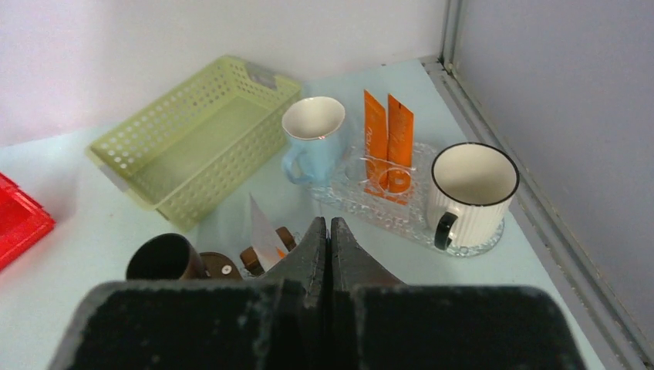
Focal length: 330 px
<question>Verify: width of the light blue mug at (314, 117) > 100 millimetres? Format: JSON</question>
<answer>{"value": false}</answer>
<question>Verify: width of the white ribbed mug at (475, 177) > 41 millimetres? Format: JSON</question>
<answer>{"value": true}</answer>
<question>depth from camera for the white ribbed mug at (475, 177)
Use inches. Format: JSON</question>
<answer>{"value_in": 15}</answer>
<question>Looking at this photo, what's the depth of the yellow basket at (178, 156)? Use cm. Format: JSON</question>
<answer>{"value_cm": 58}</answer>
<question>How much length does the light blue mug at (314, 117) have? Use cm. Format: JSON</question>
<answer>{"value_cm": 12}</answer>
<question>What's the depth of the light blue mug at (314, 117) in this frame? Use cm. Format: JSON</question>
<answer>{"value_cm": 45}</answer>
